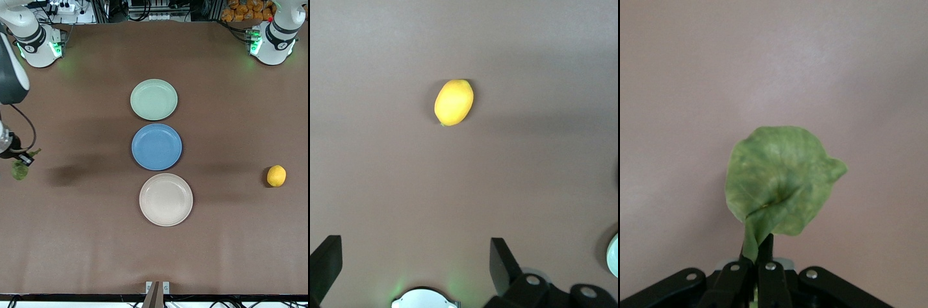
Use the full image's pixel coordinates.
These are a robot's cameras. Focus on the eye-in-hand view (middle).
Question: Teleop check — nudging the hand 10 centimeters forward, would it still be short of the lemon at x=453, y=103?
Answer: yes

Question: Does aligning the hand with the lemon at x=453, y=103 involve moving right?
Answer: yes

